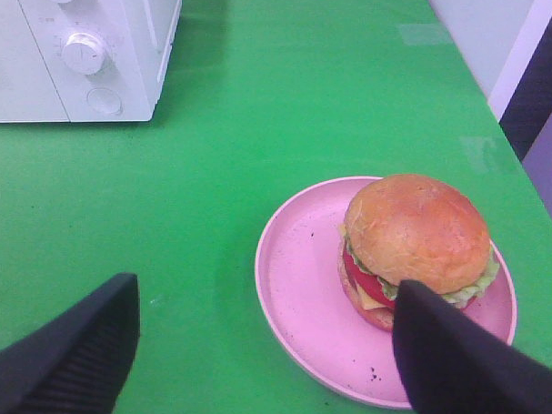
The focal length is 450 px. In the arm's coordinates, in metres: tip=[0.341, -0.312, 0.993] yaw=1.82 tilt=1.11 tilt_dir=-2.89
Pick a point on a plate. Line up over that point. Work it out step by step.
Plate: at (298, 298)
Going straight down, the gripper lands: below the picture
Gap right in the picture ≈ 0.028 m
Gap up in the picture ≈ 0.135 m
Picture right, in the arm's axes = (cos(yaw), sin(yaw)) = (cos(1.82), sin(1.82)) = (-0.247, 0.969)
Picture up, in the arm's axes = (-sin(yaw), cos(yaw)) = (-0.969, -0.247)
Move = gap right × picture right + gap up × picture up = 0.028 × (-0.247, 0.969) + 0.135 × (-0.969, -0.247) = (-0.138, -0.006) m
New position = tip + move = (0.341, -0.312) + (-0.138, -0.006) = (0.203, -0.318) m
Distance to move = √((-0.138)² + (-0.006)²) = 0.138 m
Lined up to begin with (within 0.02 m)? 0.138 ≥ 0.02, so no
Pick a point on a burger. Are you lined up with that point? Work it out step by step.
Burger: at (416, 247)
Going straight down, the gripper lands: below the picture
Gap right in the picture ≈ 0.098 m
Gap up in the picture ≈ 0.112 m
Picture right, in the arm's axes = (cos(yaw), sin(yaw)) = (cos(1.82), sin(1.82)) = (-0.247, 0.969)
Picture up, in the arm's axes = (-sin(yaw), cos(yaw)) = (-0.969, -0.247)
Move = gap right × picture right + gap up × picture up = 0.098 × (-0.247, 0.969) + 0.112 × (-0.969, -0.247) = (-0.133, 0.067) m
New position = tip + move = (0.341, -0.312) + (-0.133, 0.067) = (0.208, -0.245) m
Distance to move = √((-0.133)² + 0.067²) = 0.149 m
Lined up (within 0.02 m)? 0.149 ≥ 0.02, so no
